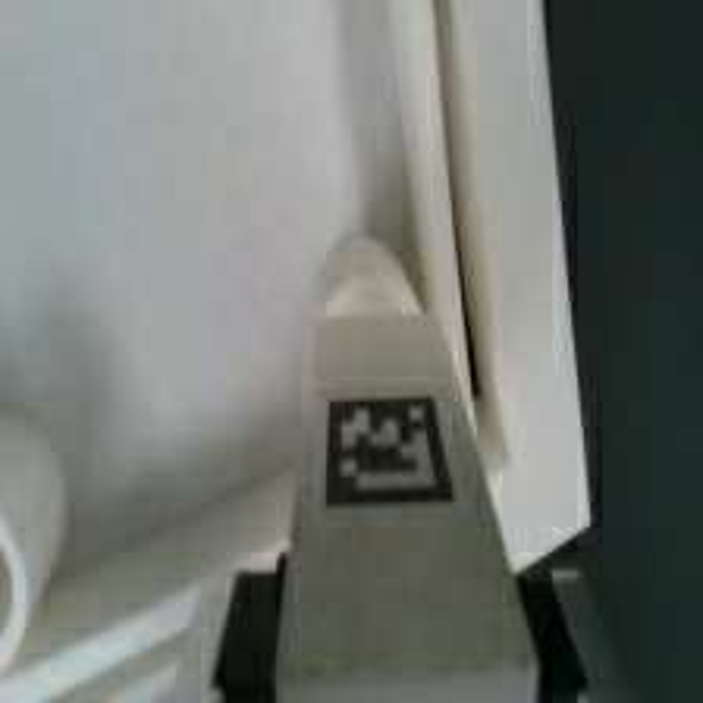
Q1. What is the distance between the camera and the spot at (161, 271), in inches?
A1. 5.7 in

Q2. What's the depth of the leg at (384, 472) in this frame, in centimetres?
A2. 7.7 cm

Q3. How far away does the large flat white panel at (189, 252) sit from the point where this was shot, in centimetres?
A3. 14.5 cm

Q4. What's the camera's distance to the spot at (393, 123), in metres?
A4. 0.143 m

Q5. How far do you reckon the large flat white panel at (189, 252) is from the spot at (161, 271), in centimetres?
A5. 0.9 cm

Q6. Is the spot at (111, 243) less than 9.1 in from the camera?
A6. Yes

